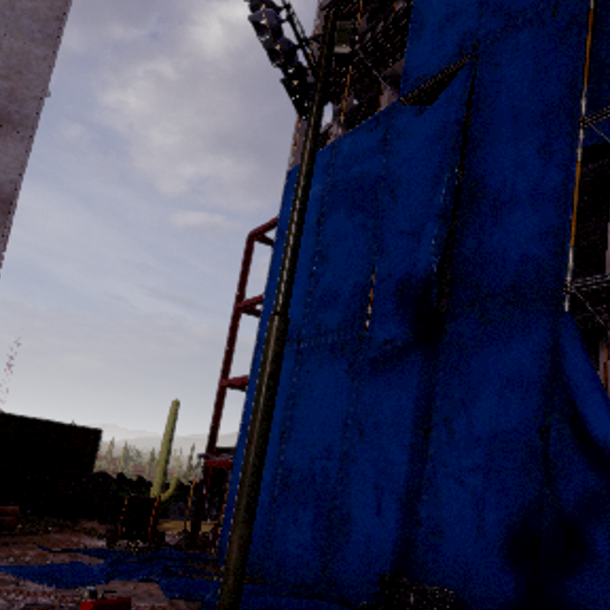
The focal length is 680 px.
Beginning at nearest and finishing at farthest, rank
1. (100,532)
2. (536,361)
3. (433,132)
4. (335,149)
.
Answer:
(536,361) < (433,132) < (335,149) < (100,532)

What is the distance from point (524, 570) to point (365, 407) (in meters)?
7.73

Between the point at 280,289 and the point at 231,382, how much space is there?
76.1ft

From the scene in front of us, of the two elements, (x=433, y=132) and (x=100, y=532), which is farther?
(x=100, y=532)

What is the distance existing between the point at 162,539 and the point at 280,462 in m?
7.22

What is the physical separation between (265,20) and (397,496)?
37.3ft

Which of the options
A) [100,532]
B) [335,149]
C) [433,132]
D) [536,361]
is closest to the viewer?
[536,361]

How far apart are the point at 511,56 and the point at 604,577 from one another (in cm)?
1352

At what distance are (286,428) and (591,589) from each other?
45.1ft

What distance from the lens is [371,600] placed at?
55.5 ft

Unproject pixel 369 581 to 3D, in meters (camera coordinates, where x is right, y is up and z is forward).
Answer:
(1.74, -7.24, 17.22)

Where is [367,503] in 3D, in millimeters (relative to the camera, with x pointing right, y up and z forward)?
(1785, -5452, 18257)

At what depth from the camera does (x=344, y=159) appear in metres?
25.4

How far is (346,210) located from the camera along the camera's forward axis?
24150 mm

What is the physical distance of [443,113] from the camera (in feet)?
65.4

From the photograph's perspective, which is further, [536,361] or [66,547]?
[66,547]

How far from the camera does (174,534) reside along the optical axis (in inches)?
1459

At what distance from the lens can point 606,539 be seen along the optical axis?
1098 centimetres

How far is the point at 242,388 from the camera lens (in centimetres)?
3608

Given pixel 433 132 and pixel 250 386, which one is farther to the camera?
pixel 250 386

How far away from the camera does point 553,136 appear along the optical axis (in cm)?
1560

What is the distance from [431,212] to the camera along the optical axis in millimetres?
18474

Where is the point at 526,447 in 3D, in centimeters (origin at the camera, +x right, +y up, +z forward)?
(474, -306, 1364)
